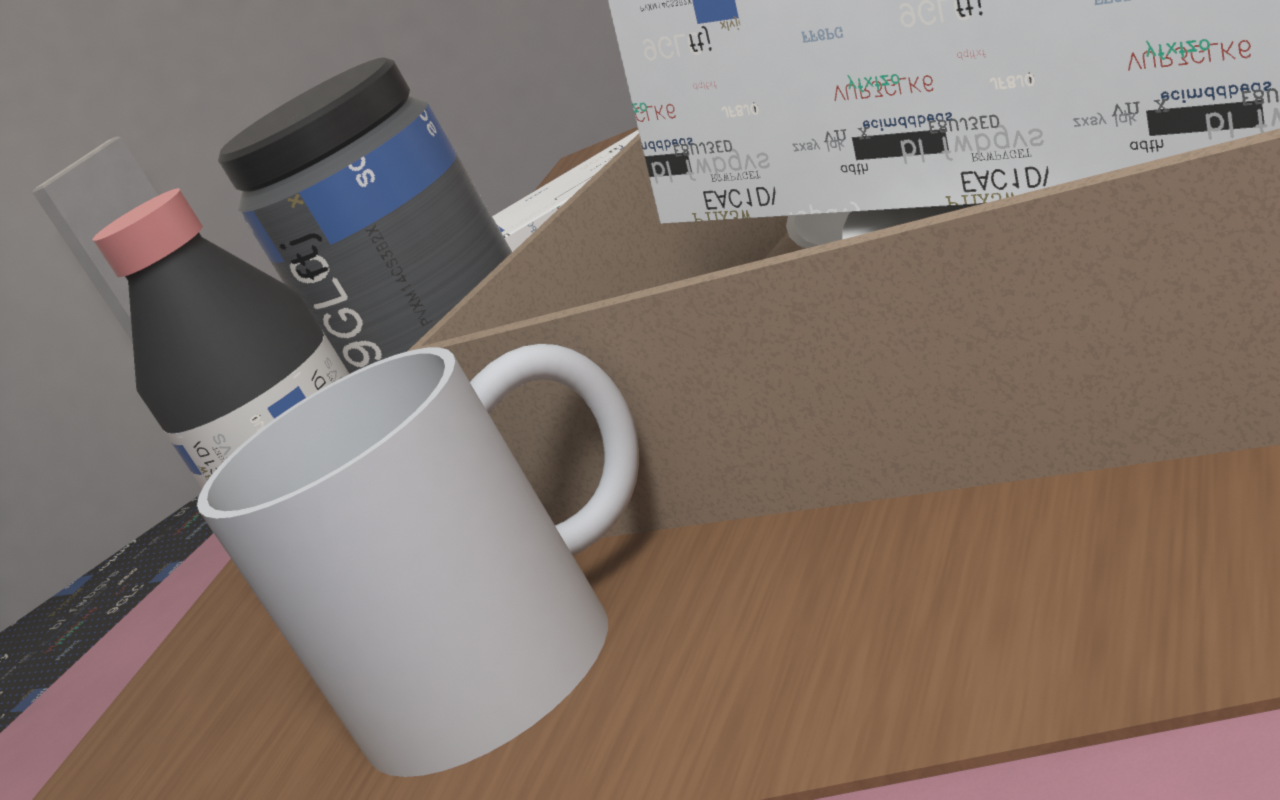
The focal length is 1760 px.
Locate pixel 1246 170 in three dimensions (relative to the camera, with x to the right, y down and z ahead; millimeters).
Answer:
(130, -49, 377)

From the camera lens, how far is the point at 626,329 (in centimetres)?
49.2

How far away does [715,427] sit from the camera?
1.631 feet

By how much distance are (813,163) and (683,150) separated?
4.4 cm

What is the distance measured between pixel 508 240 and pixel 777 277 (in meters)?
0.35

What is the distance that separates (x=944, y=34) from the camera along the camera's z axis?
1.548 ft

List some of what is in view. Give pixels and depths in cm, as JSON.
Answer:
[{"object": "mug", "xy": [424, 551], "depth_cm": 44.7}]

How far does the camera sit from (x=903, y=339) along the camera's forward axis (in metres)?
0.45

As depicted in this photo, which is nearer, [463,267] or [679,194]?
[679,194]

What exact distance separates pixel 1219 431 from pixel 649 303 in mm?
153

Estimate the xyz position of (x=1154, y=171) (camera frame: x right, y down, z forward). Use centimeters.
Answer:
(11.3, -5.0, 38.7)

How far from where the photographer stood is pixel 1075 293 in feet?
1.36

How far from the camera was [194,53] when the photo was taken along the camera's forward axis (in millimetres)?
3439

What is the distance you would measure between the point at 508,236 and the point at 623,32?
0.876 feet

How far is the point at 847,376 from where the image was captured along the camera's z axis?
0.46 m

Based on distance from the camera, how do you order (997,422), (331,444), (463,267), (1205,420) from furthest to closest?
(463,267) > (331,444) > (997,422) > (1205,420)

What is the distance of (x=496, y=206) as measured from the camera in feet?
12.38

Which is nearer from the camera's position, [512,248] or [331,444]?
[331,444]
